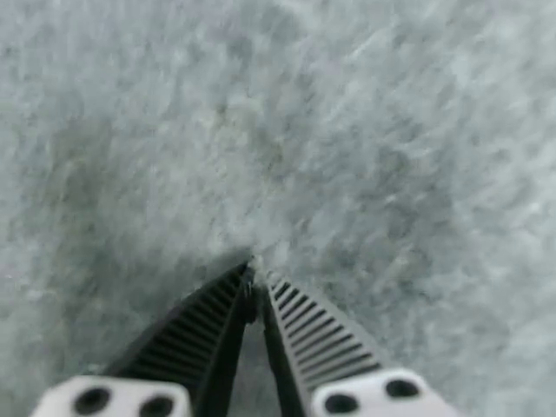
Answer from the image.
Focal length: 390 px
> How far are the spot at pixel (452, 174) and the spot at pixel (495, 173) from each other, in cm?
1.1
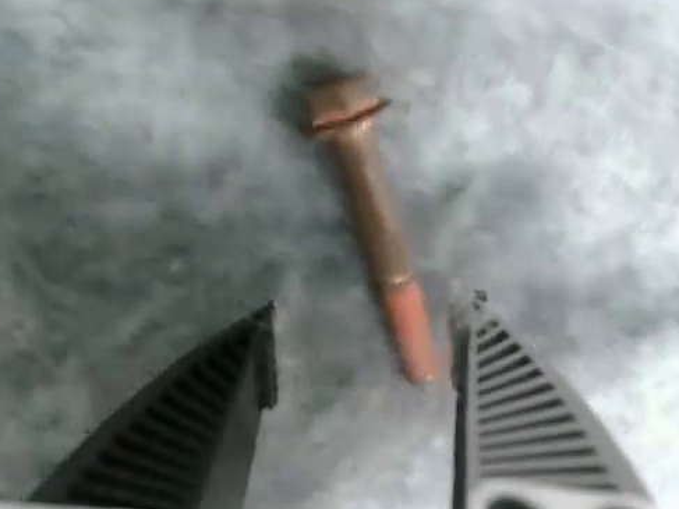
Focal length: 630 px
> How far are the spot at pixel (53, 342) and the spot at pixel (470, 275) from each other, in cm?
9.6
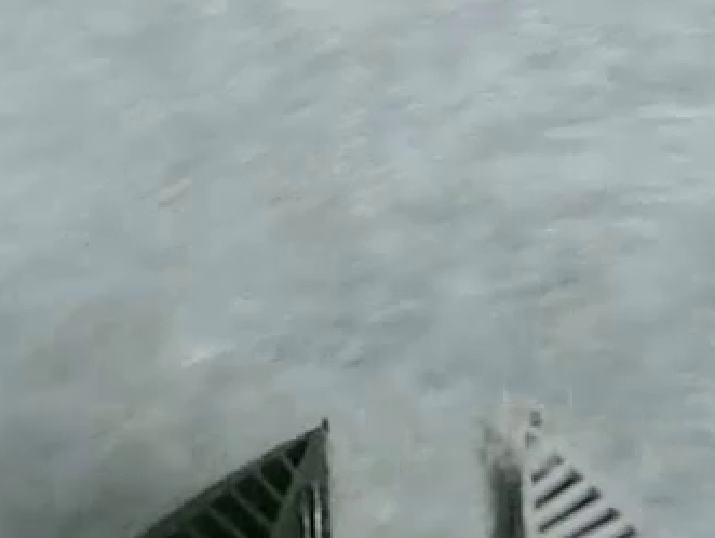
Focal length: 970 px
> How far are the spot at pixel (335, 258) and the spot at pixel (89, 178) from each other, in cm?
9.5
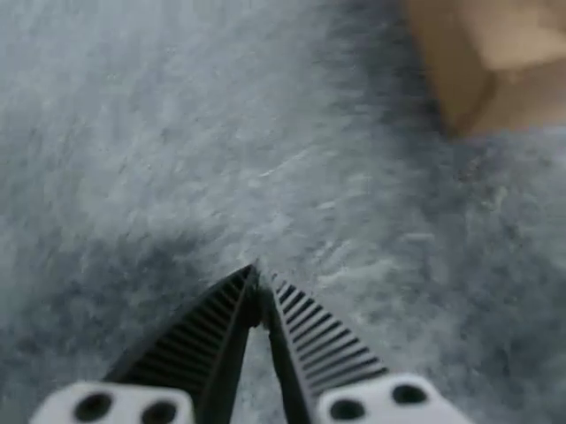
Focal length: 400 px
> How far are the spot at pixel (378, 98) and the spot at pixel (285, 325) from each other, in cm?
13.2
